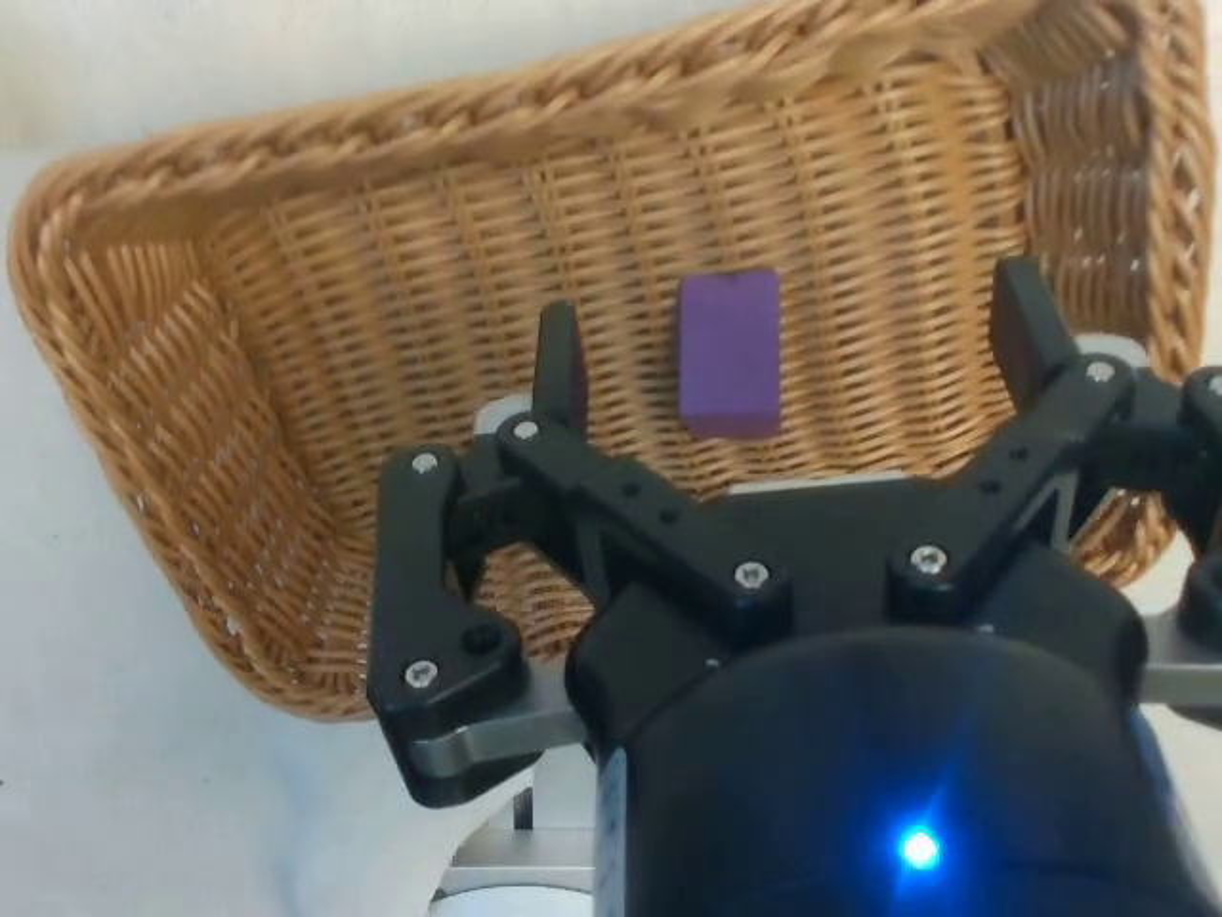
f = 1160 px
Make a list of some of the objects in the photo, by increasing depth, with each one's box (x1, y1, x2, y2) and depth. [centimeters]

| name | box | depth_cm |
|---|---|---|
| purple rectangular block | [678, 269, 781, 439] | 34.5 |
| brown wicker basket | [10, 0, 1214, 718] | 36.0 |

